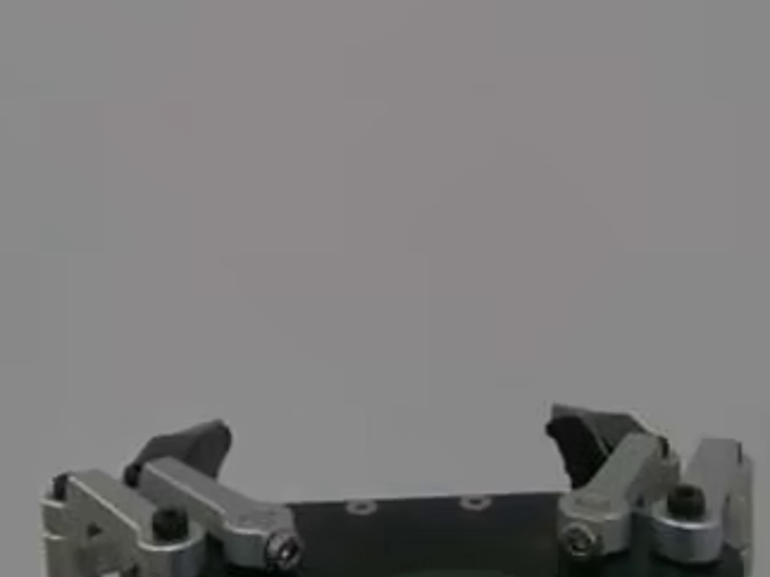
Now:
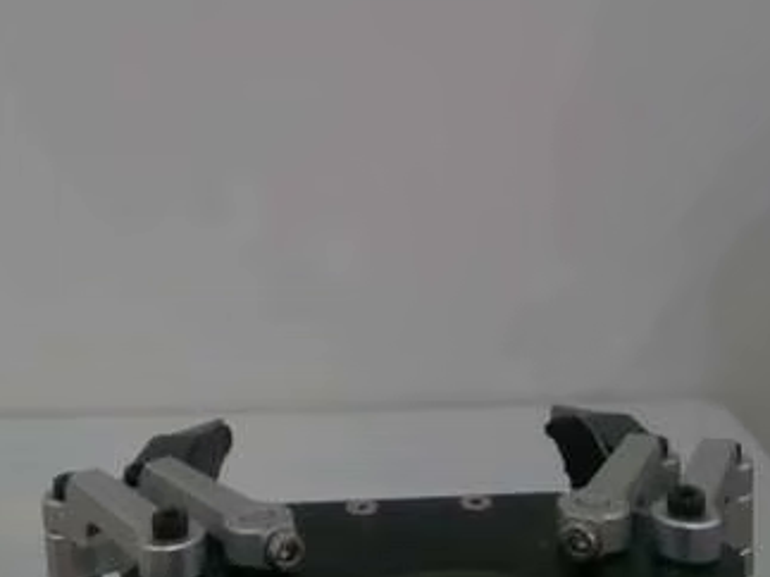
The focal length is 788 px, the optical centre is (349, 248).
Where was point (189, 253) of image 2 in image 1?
out of view
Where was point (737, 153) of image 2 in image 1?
out of view
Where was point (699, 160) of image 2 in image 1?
out of view
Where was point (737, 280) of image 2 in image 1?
out of view
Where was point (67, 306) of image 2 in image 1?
out of view
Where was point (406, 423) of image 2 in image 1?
out of view
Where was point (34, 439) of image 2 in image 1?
out of view
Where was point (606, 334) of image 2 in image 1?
out of view
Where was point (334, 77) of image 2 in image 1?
out of view
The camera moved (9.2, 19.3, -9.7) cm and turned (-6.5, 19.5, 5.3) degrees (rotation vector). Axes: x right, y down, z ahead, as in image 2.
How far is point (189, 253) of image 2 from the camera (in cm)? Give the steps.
Match in image 1: out of view, so can't triangulate
Estimated depth ≈ 58.1 cm
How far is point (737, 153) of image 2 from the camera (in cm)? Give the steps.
Match in image 1: out of view, so can't triangulate
Estimated depth ≈ 53.0 cm
